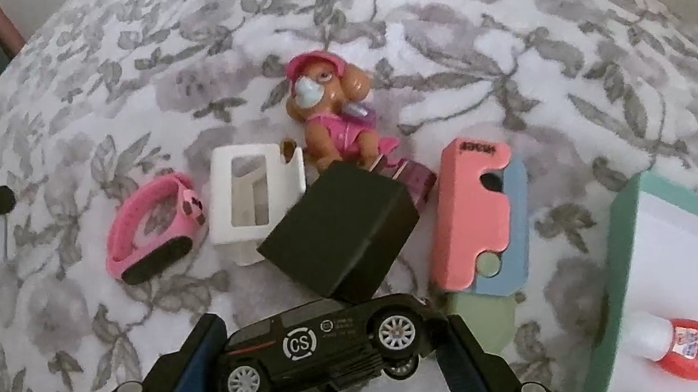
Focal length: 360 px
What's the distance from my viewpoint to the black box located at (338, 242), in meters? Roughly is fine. Maybe 0.13 m.
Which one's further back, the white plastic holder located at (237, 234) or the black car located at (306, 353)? The farther one is the white plastic holder.
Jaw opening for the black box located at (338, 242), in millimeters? 43 mm or so.
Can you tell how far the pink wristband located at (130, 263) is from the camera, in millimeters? Looks like 163 mm.
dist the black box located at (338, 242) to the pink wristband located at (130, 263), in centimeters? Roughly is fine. Straight line: 11 cm.
